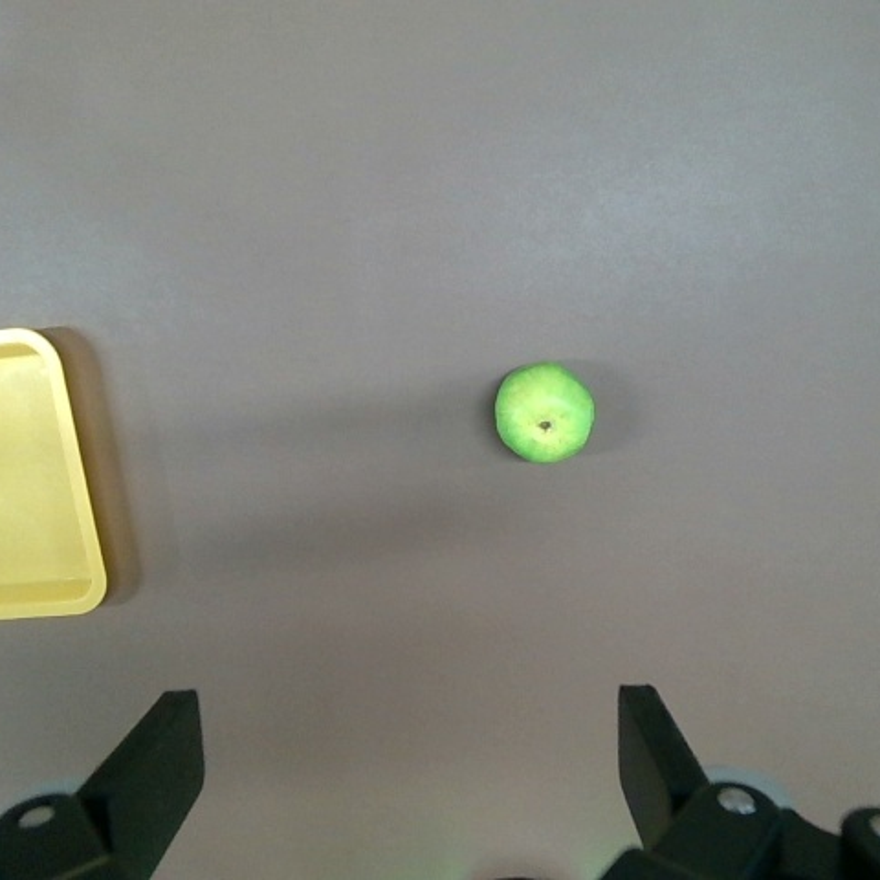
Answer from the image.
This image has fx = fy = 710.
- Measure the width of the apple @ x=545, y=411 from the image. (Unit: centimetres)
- Around 7.6 centimetres.
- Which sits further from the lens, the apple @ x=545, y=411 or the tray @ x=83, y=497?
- The tray.
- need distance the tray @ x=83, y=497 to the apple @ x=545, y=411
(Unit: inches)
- Around 16.3 inches.
